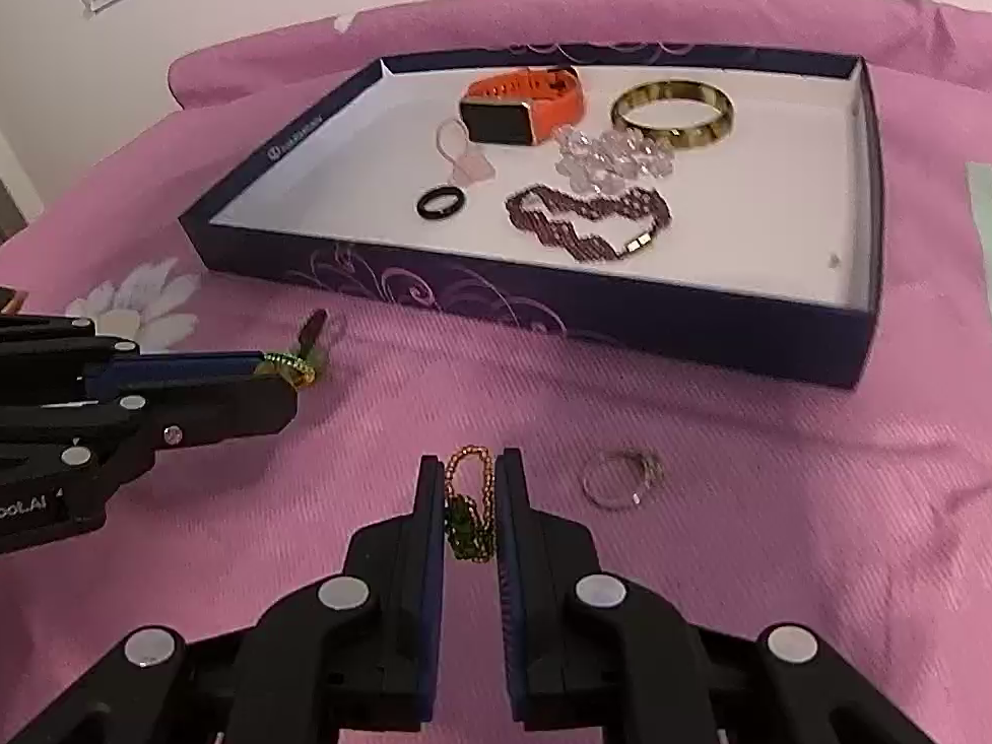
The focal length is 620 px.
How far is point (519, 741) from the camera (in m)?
0.115
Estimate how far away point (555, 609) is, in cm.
7.8
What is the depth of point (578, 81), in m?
0.305
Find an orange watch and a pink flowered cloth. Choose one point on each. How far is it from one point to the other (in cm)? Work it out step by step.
Orange watch: at (520, 106), depth ≈ 28.6 cm
Pink flowered cloth: at (864, 514), depth ≈ 12.8 cm
Difference in the image plane ≈ 16.9 cm
Depth difference = 28.6 - 12.8 = 15.8 cm
Distance = √(difference in the image plane² + depth difference²) = √(16.9² + 15.8²) = 23.1 cm
